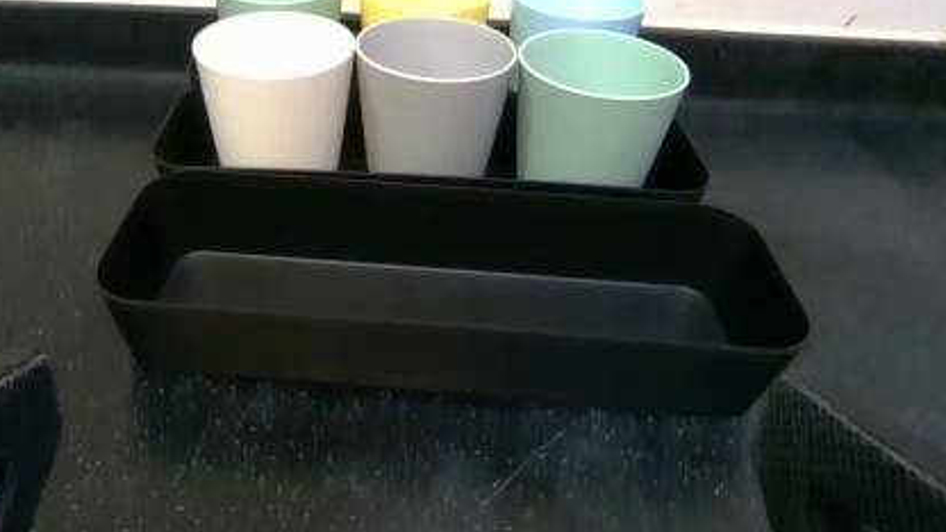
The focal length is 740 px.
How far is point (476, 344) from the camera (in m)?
0.263
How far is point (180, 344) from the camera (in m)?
0.277
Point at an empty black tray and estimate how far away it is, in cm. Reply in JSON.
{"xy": [442, 344], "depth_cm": 26.5}
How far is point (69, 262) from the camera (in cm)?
35.0
